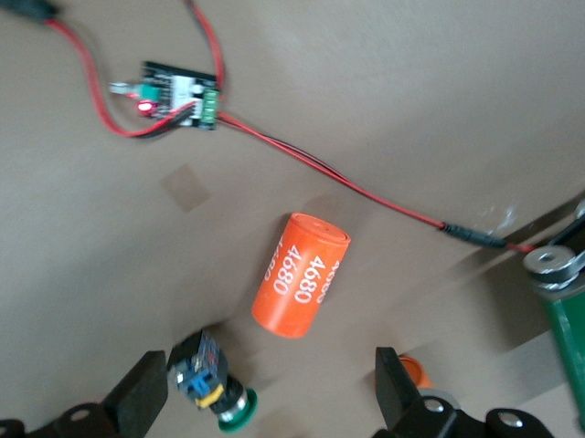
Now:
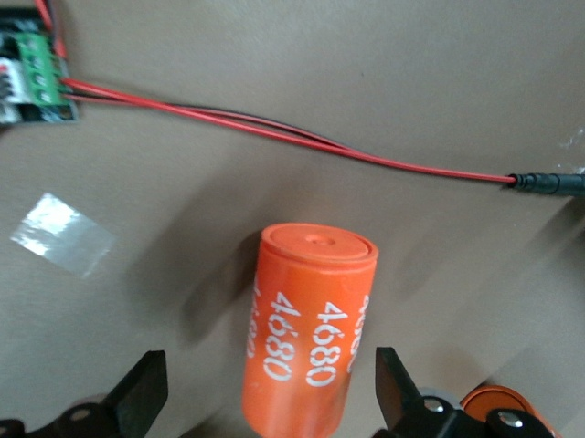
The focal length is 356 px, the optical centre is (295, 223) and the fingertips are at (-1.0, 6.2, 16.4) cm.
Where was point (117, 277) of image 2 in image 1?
[204, 218]
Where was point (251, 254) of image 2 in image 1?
[280, 226]
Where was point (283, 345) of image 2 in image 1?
[288, 274]
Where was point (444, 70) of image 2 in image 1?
[416, 152]
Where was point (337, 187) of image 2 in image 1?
[338, 202]
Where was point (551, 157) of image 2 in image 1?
[471, 219]
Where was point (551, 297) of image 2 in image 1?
[458, 309]
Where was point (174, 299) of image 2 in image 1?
[229, 240]
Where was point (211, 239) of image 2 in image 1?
[261, 211]
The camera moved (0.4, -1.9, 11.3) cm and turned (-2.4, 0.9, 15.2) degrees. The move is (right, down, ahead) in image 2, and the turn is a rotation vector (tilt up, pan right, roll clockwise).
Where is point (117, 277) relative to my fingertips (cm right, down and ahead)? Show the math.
Match in image 1: (204, 218)
Lens distortion: small
With the camera's turn undone = (204, 218) rotated by (2.4, -0.9, -15.2) degrees = (198, 228)
Disparity in x = 198 - 117 = 81 px
Pixels from centre = 198 - 295 = -97 px
Depth = (focal length × move right - pixels from centre × move ahead) / disparity = (356 × 0.4 - (-97) × 11.3) / 81 = (142.4 - (-1096.1)) / 81 = 1238.5 / 81 = 15.3 cm
Right of the camera = (x - centre x) × depth / focal length = (117 - 295) × 15.3 / 356 = -7.7 cm
Down from the camera = (y - centre y) × depth / focal length = (277 - 223) × 15.3 / 356 = 2.3 cm
From the fingertips = (right, down, depth) - fingertips = (-7.7, 2.3, 15.3) - (-1.0, 6.2, 16.4) = (-6.7, -3.9, -1.1) cm
If I closed now, would that point be between the fingertips? no
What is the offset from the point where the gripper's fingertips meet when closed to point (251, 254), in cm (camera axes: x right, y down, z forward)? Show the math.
Match in image 1: (280, 226)
Lens distortion: small
With the camera's turn undone = (280, 226) rotated by (2.4, -0.9, -15.2) degrees = (274, 216)
Disparity in y = 216 - 254 = -38 px
Pixels from centre = 216 - 223 = -7 px
Depth = (focal length × move down - pixels from centre × move ahead) / disparity = (356 × (-1.9) - (-7) × 11.3) / (-38) = (-676.4 - (-79.1)) / (-38) = -597.3 / (-38) = 15.7 cm
Right of the camera = (x - centre x) × depth / focal length = (251 - 295) × 15.7 / 356 = -1.9 cm
Down from the camera = (y - centre y) × depth / focal length = (254 - 223) × 15.7 / 356 = 1.4 cm
From the fingertips = (right, down, depth) - fingertips = (-1.9, 1.4, 15.7) - (-1.0, 6.2, 16.4) = (-0.9, -4.8, -0.7) cm
If I closed now, would that point be between the fingertips? no
